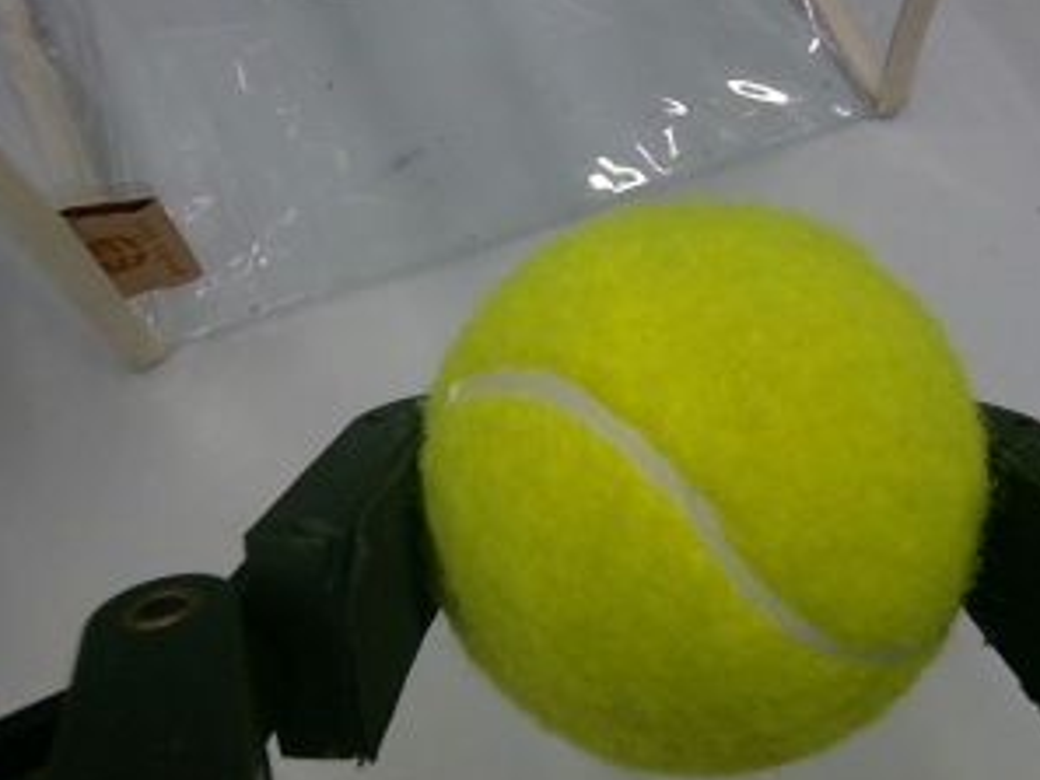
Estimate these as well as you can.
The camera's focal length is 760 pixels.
1. The tennis ball width?
[1] 0.033 m [2] 0.096 m [3] 0.056 m [4] 0.162 m
3
2. Estimate the distance between the camera and the tennis ball.
[1] 0.029 m [2] 0.064 m
2
